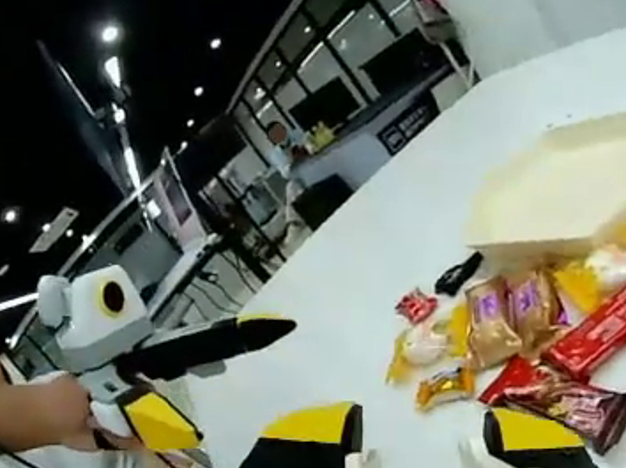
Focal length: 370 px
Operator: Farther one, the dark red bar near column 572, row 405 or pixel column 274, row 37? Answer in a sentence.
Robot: Looking at the dark red bar near column 572, row 405 and pixel column 274, row 37, the one further back is pixel column 274, row 37.
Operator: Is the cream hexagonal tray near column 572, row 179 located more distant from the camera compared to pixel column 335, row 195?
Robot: No
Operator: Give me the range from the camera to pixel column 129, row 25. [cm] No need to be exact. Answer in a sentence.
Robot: The depth of pixel column 129, row 25 is 302 centimeters.
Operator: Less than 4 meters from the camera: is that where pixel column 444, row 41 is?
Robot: Yes
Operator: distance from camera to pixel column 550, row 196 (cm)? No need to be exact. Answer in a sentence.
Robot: The camera is separated from pixel column 550, row 196 by 30 centimeters.
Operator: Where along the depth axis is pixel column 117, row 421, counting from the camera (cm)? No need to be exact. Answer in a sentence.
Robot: The z-distance from the camera to pixel column 117, row 421 is 16 centimeters.
